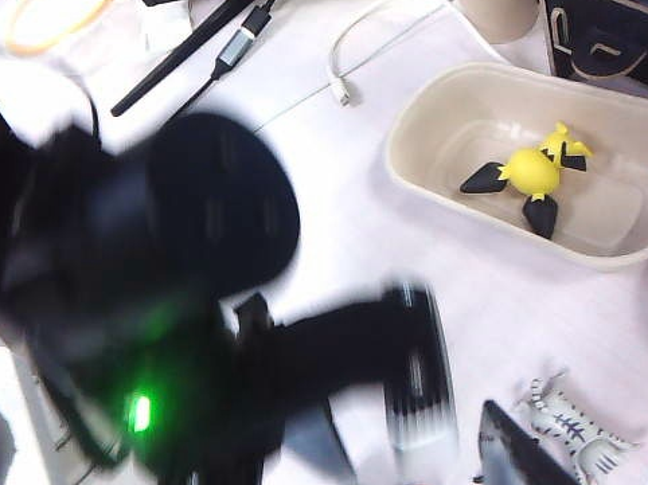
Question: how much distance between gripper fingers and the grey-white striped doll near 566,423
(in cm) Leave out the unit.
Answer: 28.5

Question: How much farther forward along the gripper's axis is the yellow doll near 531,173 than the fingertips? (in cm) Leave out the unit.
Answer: 27.7

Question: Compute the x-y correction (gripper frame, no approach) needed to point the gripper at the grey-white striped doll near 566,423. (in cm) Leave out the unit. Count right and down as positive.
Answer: [14.4, 19.9]

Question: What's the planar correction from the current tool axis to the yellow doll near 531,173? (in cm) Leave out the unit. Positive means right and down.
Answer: [15.0, 12.6]

